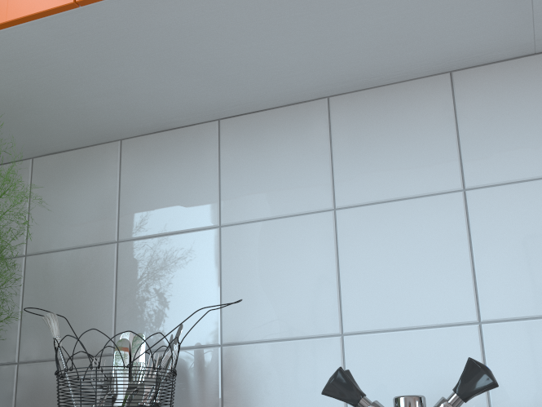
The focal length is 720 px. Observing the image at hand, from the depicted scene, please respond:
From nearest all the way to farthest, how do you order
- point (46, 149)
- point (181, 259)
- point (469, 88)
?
point (469, 88)
point (181, 259)
point (46, 149)

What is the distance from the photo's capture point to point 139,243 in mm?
1175

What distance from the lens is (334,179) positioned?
109 cm

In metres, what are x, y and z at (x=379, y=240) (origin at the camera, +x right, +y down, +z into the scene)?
(0.15, 0.05, 1.03)

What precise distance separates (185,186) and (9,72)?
0.32 m

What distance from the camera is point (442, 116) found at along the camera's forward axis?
3.46 feet

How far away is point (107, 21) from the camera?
93 cm

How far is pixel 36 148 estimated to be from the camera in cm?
128

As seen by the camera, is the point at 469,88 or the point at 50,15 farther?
the point at 469,88

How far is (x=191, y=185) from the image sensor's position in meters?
1.17

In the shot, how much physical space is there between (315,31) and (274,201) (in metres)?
0.27

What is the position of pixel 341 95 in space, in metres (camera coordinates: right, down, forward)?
(0.11, -0.17, 1.13)

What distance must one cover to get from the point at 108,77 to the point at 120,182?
0.75 ft

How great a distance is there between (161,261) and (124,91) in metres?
0.27

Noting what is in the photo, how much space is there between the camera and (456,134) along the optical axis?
1.04m

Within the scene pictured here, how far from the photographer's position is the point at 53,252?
1237 millimetres

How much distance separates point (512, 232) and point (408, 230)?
14 centimetres

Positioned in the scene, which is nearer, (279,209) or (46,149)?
(279,209)

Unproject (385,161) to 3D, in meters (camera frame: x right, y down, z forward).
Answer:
(0.17, -0.06, 1.07)

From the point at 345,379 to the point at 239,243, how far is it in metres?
0.32

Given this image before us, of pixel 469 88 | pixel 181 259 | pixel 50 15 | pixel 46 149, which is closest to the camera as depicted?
pixel 50 15

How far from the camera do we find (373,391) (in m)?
0.97

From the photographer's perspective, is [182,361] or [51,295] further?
[51,295]
